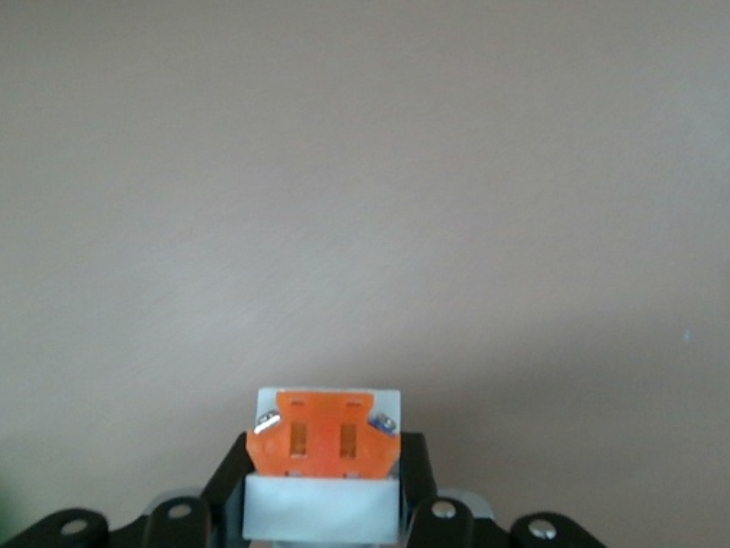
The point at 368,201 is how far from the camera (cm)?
23.9 cm
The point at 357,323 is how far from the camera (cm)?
23.3 cm
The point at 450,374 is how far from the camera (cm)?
23.1 cm
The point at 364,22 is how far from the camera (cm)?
24.8 cm
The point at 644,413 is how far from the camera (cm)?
23.2 cm
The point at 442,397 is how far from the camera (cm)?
23.0 cm
